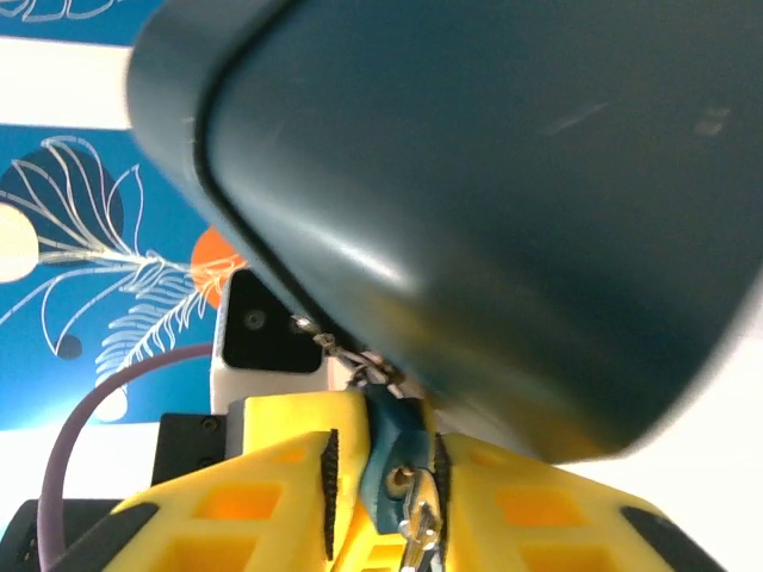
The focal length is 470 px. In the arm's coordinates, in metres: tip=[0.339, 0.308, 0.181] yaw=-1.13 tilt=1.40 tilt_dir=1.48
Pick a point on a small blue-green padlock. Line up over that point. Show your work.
Small blue-green padlock: at (399, 458)
Going straight down, the gripper lands at: (397, 452)
Gap right in the image ≈ -0.004 m
Gap up in the image ≈ -0.002 m
Image right, in the arm's axes = (cos(yaw), sin(yaw)) = (cos(-1.13), sin(-1.13)) = (0.427, -0.904)
Image up, in the arm's axes = (-sin(yaw), cos(yaw)) = (0.904, 0.427)
Move = gap right · image right + gap up · image up = -0.004 · (0.427, -0.904) + (-0.002) · (0.904, 0.427) = (-0.004, 0.003) m
New position = tip + move = (0.339, 0.308) + (-0.004, 0.003) = (0.335, 0.311) m
Distance to move = √((-0.004)² + 0.003²) = 0.005 m
Lined up already (within 0.02 m)? 0.005 < 0.02, so yes
